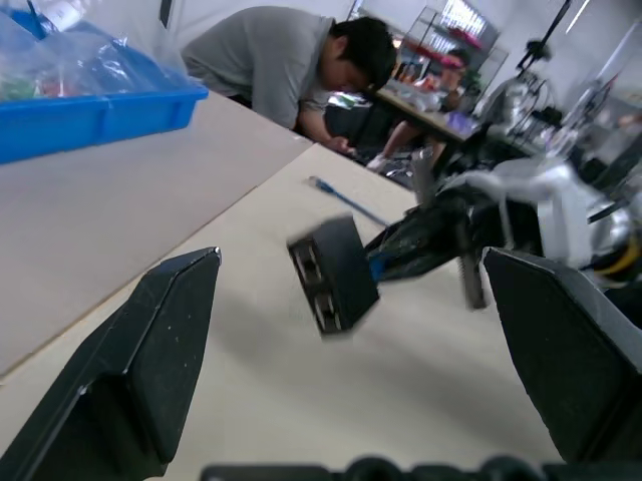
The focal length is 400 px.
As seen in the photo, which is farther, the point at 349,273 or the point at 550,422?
the point at 349,273

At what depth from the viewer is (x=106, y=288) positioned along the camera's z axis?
0.28m

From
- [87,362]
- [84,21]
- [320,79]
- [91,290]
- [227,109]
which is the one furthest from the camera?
[320,79]

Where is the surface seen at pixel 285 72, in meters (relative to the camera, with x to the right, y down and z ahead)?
(-0.107, -0.522, 1.208)

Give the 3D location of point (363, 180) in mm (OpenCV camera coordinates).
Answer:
(73, -105, 671)

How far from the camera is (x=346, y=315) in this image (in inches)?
8.35

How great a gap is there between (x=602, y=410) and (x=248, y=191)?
1.466ft

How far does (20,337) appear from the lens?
0.733 feet

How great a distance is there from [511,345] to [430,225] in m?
0.15

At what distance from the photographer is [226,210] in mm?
423

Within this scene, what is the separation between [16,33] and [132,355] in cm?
48.0

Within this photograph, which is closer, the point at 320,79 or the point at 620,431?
the point at 620,431

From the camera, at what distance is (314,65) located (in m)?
1.25

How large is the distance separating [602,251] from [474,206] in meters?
0.11

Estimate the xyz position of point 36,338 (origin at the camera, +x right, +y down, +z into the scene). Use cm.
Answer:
(-16.4, 5.5, 22.7)

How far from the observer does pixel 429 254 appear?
0.791ft

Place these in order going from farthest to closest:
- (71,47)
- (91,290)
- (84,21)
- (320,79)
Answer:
1. (320,79)
2. (84,21)
3. (71,47)
4. (91,290)

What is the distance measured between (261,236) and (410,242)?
8.00 inches

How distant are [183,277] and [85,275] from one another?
243 mm

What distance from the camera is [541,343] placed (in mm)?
80

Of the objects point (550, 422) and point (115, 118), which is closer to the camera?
point (550, 422)

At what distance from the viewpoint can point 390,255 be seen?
24.0cm

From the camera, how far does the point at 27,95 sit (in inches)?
14.40
